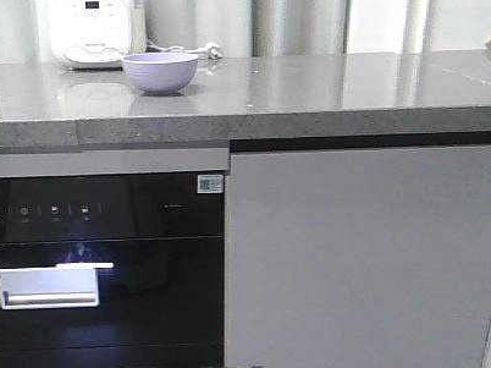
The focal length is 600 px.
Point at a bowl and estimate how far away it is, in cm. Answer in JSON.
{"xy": [161, 72], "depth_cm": 99.8}
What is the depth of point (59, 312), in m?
1.043
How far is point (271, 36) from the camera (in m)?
1.470
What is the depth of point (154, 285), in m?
1.029
